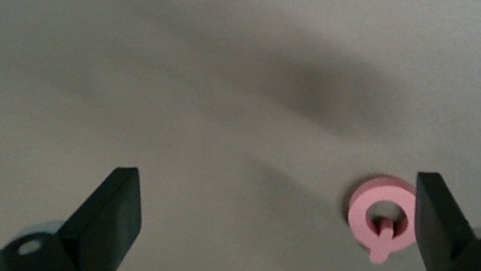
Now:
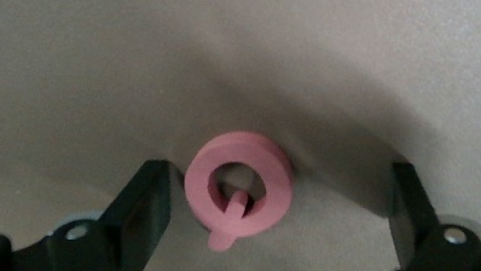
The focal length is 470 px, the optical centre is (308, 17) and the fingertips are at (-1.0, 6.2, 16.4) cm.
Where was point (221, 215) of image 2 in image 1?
[377, 238]
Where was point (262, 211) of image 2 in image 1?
[406, 231]
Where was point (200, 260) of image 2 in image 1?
out of view
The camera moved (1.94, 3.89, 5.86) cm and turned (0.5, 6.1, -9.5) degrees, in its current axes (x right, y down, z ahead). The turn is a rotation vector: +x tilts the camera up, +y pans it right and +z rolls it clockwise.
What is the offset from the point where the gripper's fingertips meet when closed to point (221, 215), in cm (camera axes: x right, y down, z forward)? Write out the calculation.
Match in image 1: (377, 238)
Lens distortion: small
Without the rotation = (377, 238) rotated by (-0.5, -6.1, 9.5) degrees = (289, 246)
Shift in x = 289 − 221 = 68 px
Pixels from centre = 289 − 308 = -19 px
Depth = (focal length × move right − pixels from centre × move ahead) ÷ shift = (470 × 1.94 − (-19) × 5.86) ÷ 68 = (911.8 − (-111.34)) ÷ 68 = 1023.14 ÷ 68 = 15.0 cm
Right of the camera = (x − centre x) × depth ÷ focal length = (221 − 308) × 15.0 ÷ 470 = -2.8 cm
Down from the camera = (y − centre y) × depth ÷ focal length = (215 − 17) × 15.0 ÷ 470 = 6.3 cm
Offset = (right, down, depth) − fingertips = (-2.8, 6.3, 15.0) − (-1.0, 6.2, 16.4) = (-1.8, 0.1, -1.4) cm
Between the fingers? yes
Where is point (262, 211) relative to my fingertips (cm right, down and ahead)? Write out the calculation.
Match in image 1: (406, 231)
Lens distortion: small
Without the rotation = (406, 231) rotated by (-0.5, -6.1, 9.5) degrees = (319, 242)
Shift in x = 319 − 262 = 57 px
Pixels from centre = 319 − 308 = 11 px
Depth = (focal length × move right − pixels from centre × move ahead) ÷ shift = (470 × 1.94 − 11 × 5.86) ÷ 57 = (911.8 − 64.46) ÷ 57 = 847.34 ÷ 57 = 14.9 cm
Right of the camera = (x − centre x) × depth ÷ focal length = (262 − 308) × 14.9 ÷ 470 = -1.5 cm
Down from the camera = (y − centre y) × depth ÷ focal length = (211 − 17) × 14.9 ÷ 470 = 6.2 cm
Offset = (right, down, depth) − fingertips = (-1.5, 6.2, 14.9) − (-1.0, 6.2, 16.4) = (-0.5, 0.0, -1.5) cm
Between the fingers? yes
